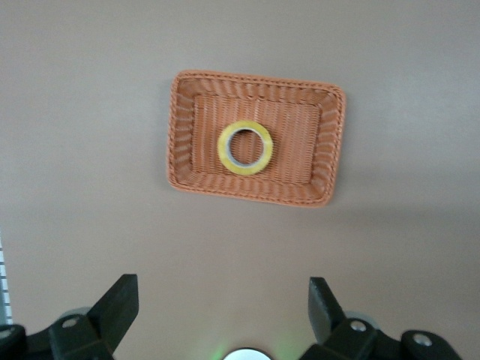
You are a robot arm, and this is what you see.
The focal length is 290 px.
### Which is longer when measured in real life, the tape or the brown wicker basket @ (302,112)?
The brown wicker basket

### Hey, the place where the tape @ (235,166) is: how would the brown wicker basket @ (302,112) have to move to get there, in the camera's left/right, up/down and forward/back? [inches]
5.6 inches to the left / 4.6 inches down / 0.7 inches back

